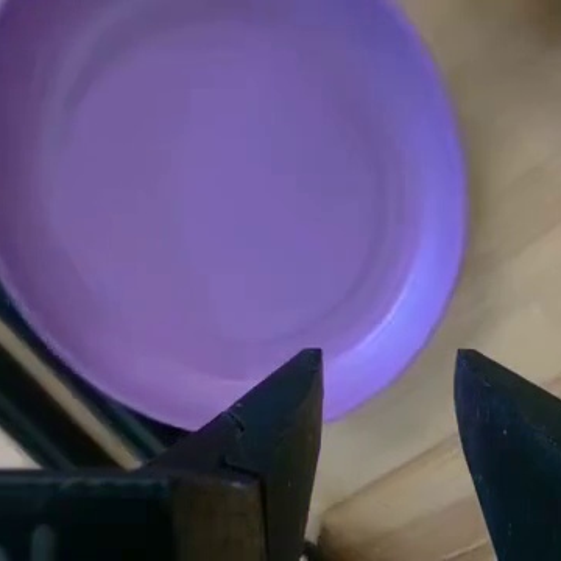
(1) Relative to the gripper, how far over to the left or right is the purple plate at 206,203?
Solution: left: 7.0 centimeters
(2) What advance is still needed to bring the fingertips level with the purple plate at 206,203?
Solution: 11.2 centimeters
